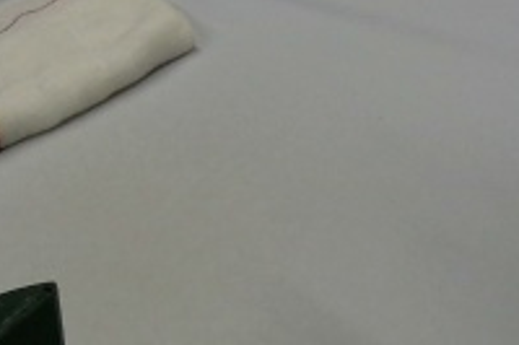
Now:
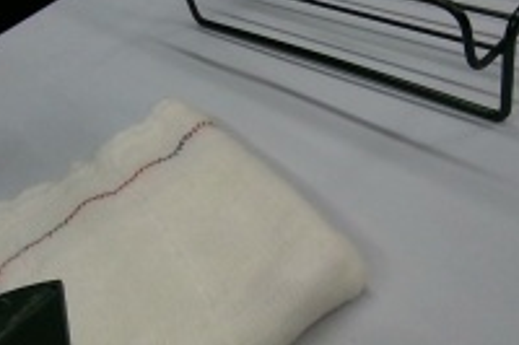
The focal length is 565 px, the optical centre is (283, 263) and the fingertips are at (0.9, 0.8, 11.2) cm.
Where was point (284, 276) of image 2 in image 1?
[139, 30]
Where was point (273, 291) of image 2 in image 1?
[132, 38]
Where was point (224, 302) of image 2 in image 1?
[101, 47]
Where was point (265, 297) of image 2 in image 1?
[127, 41]
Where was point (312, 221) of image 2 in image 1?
[161, 5]
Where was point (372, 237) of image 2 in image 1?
[205, 22]
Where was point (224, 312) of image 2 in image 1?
[101, 52]
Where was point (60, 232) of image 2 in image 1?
[4, 33]
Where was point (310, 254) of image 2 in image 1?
[157, 19]
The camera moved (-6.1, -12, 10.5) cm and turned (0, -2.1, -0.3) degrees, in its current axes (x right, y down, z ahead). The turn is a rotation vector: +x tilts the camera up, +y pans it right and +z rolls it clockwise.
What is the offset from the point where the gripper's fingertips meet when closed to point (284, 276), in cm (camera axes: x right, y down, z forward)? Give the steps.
In image 1: (139, 30)
Lens distortion: small
Corrected for the turn = (139, 30) rotated by (0, 2.1, 0.3) degrees = (162, 31)
Disparity in y = 31 − 276 = -245 px
Pixels from centre = 31 − 263 = -232 px
Depth = (focal length × move down − pixels from centre × move ahead) / disparity = (565 × (-12) − (-232) × 10.5) / (-245) = (-6780 − (-2436)) / (-245) = -4344 / (-245) = 17.7 cm
Right of the camera = (x − centre x) × depth / focal length = (284 − 283) × 17.7 / 565 = 0.0 cm
Down from the camera = (y − centre y) × depth / focal length = (276 − 263) × 17.7 / 565 = 0.4 cm
Offset = (right, down, depth) − fingertips = (0.0, 0.4, 17.7) − (0.9, 0.8, 11.2) = (-0.9, -0.4, 6.5) cm
Is that point where the fingertips would close? no
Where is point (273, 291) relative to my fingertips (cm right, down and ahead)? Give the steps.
In image 1: (132, 38)
Lens distortion: small
Corrected for the turn = (132, 38) rotated by (0, 2.1, 0.3) degrees = (155, 39)
Disparity in y = 39 − 291 = -252 px
Pixels from centre = 39 − 263 = -224 px
Depth = (focal length × move down − pixels from centre × move ahead) / disparity = (565 × (-12) − (-224) × 10.5) / (-252) = (-6780 − (-2352)) / (-252) = -4428 / (-252) = 17.6 cm
Right of the camera = (x − centre x) × depth / focal length = (273 − 283) × 17.6 / 565 = -0.3 cm
Down from the camera = (y − centre y) × depth / focal length = (291 − 263) × 17.6 / 565 = 0.9 cm
Offset = (right, down, depth) − fingertips = (-0.3, 0.9, 17.6) − (0.9, 0.8, 11.2) = (-1.2, 0.1, 6.4) cm
Is that point where the fingertips would close? no
